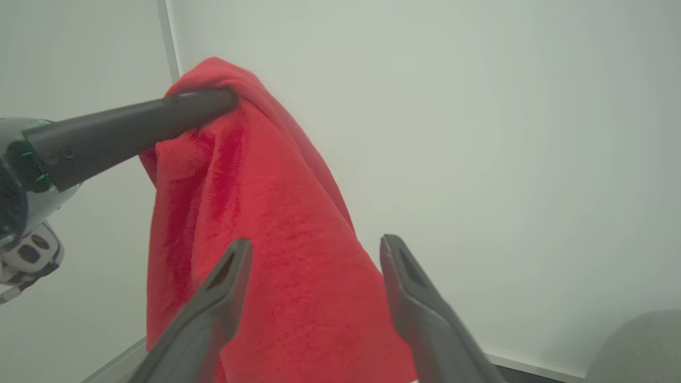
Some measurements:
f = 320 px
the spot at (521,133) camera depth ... 0.59 metres.
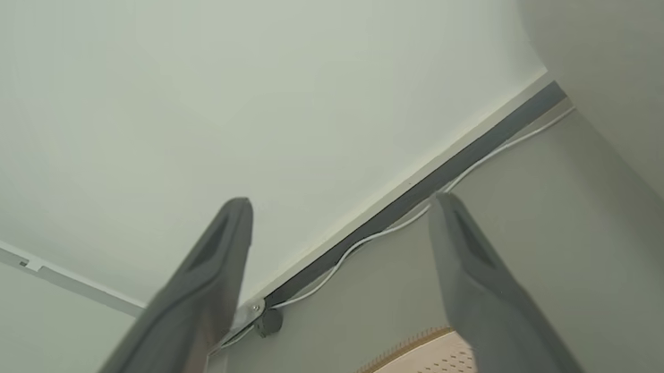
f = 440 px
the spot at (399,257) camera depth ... 0.86 metres.
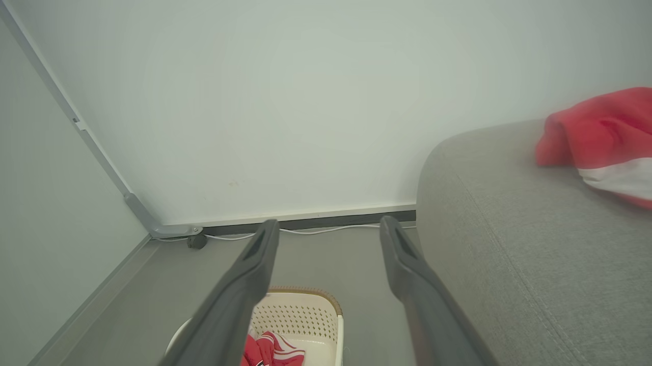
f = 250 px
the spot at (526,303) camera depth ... 0.22 metres.
